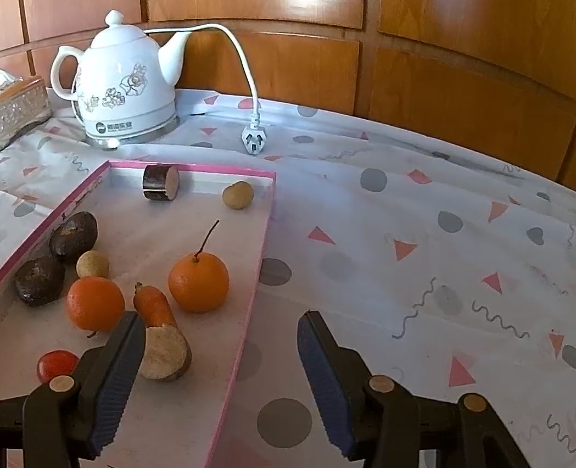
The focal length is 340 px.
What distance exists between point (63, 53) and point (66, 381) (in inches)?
20.36

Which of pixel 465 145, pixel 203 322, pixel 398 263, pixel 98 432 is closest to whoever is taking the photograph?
pixel 98 432

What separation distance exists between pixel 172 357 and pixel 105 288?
65 millimetres

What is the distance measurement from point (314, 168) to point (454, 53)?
0.292 meters

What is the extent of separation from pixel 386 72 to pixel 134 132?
38.1cm

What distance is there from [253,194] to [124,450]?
0.821 ft

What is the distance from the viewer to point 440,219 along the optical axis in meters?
0.349

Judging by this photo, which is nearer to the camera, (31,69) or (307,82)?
(307,82)

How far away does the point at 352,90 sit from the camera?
18.95 inches

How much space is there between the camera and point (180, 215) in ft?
0.993

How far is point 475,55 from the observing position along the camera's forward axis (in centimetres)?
39.0

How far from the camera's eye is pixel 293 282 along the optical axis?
10.13 inches

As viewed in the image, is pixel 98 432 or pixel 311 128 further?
pixel 311 128

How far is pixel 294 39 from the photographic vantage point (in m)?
0.454

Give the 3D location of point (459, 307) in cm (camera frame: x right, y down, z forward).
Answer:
(15.0, 6.2, 25.9)

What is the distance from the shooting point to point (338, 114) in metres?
0.478

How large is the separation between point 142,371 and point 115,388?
9.4 cm

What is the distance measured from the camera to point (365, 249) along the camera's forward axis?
301 mm

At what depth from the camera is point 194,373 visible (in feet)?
0.602

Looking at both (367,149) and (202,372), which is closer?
(202,372)

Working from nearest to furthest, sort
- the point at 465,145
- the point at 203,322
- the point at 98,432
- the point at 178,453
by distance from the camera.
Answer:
the point at 98,432, the point at 178,453, the point at 203,322, the point at 465,145

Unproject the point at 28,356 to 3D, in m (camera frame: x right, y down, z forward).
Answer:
(-0.168, 0.085, 0.165)

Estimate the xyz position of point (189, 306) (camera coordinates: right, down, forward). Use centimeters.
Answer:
(-6.3, 4.7, 20.8)
